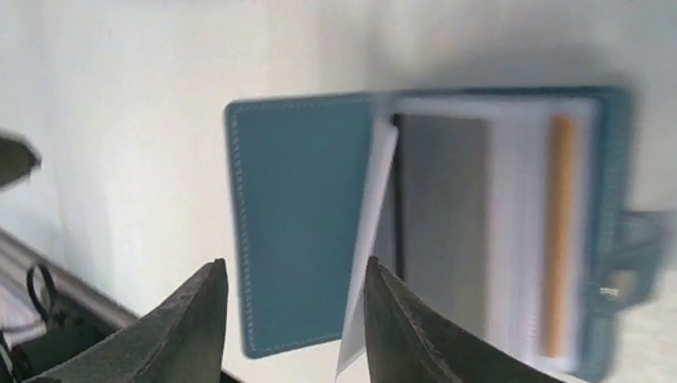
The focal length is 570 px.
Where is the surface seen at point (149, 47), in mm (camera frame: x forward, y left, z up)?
(357, 120, 91)

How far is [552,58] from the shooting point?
0.200 metres

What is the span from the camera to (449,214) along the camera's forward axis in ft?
0.679

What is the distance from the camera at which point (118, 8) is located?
0.371 metres

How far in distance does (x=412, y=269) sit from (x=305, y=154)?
63 millimetres

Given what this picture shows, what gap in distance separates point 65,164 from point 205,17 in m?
0.237

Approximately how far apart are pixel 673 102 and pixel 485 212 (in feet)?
0.209

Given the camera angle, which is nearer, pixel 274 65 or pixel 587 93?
pixel 587 93

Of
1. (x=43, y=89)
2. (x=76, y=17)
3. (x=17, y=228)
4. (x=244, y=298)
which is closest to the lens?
(x=244, y=298)

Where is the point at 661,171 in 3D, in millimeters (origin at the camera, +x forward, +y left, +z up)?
(185, -100, 6)

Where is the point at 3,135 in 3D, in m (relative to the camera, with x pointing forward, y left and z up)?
(0.199, 0.121, 0.020)

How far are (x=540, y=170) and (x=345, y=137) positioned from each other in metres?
0.076

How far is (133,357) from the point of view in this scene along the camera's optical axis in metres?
0.083

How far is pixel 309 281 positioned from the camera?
0.752 feet

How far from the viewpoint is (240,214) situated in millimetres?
215

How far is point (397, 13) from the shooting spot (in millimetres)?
235

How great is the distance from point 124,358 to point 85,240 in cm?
43.8

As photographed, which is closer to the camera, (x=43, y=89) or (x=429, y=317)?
(x=429, y=317)

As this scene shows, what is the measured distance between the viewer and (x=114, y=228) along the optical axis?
43.8 cm

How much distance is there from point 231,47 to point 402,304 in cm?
22.9

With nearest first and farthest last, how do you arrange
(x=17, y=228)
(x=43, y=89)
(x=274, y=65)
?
(x=274, y=65) → (x=43, y=89) → (x=17, y=228)

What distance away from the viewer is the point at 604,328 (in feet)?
0.662
